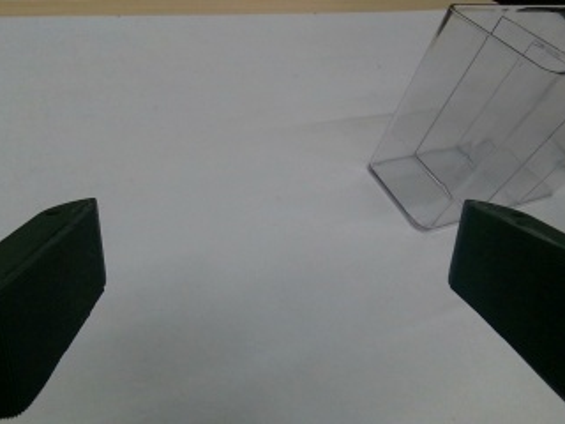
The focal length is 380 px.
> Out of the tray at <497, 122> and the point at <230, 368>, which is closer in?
point at <230, 368>
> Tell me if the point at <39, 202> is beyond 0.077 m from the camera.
Yes.
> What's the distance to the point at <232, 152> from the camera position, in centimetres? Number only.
23.7
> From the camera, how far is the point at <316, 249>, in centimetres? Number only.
20.3
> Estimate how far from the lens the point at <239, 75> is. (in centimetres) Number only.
29.6
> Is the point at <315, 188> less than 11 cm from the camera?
No.
